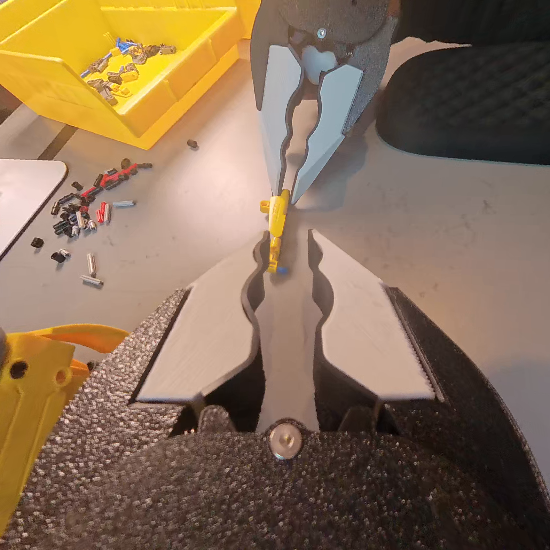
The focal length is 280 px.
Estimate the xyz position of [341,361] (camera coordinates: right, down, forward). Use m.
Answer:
(0.017, 0.022, 0.072)

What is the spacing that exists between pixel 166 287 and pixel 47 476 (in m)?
0.185

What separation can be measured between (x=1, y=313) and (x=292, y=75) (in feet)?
1.040

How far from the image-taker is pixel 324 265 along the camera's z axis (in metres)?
0.106

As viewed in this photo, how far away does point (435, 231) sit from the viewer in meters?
0.190

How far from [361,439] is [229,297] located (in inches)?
2.21

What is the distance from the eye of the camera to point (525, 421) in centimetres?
13.5

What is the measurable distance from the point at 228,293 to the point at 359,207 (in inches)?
6.25

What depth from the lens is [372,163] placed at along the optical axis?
232 millimetres

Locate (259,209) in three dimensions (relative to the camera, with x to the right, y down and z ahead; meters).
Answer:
(-0.013, -0.058, 0.244)

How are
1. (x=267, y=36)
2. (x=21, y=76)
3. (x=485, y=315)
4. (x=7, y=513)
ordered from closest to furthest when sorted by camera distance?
1. (x=7, y=513)
2. (x=485, y=315)
3. (x=267, y=36)
4. (x=21, y=76)

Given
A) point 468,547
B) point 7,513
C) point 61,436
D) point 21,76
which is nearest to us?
point 468,547

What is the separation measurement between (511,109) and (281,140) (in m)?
0.174

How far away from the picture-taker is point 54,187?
1.098 feet

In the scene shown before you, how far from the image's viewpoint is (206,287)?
3.88 inches

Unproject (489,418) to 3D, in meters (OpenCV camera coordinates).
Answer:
(0.046, 0.030, 0.058)

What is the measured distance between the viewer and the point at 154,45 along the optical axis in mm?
428

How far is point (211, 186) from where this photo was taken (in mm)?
272

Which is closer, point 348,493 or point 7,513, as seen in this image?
point 348,493

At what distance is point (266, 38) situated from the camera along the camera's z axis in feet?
0.595

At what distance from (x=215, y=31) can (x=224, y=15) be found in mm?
31

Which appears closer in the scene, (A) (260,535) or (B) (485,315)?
(A) (260,535)

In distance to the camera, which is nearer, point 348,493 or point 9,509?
point 348,493
